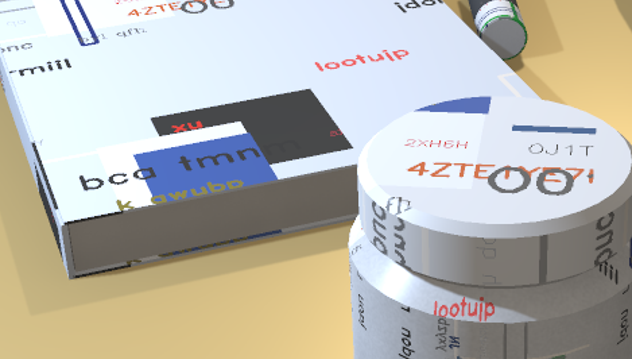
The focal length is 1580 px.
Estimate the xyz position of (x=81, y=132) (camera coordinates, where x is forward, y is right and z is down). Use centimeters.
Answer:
(52.7, -7.7, -1.5)

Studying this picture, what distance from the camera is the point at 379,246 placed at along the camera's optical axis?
322 mm

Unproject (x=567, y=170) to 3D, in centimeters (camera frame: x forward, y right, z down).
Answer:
(32.1, 5.1, -0.2)

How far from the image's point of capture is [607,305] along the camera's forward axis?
1.036 feet

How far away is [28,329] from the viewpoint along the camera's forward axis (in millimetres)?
465

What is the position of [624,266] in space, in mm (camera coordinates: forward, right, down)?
(321, 63, 18)

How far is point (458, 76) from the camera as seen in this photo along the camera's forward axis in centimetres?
55.0

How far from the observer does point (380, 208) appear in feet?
1.04

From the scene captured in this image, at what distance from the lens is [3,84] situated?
60.0 cm

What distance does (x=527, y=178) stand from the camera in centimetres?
31.9

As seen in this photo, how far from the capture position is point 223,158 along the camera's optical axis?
0.51 meters

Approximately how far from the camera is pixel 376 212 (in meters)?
0.32
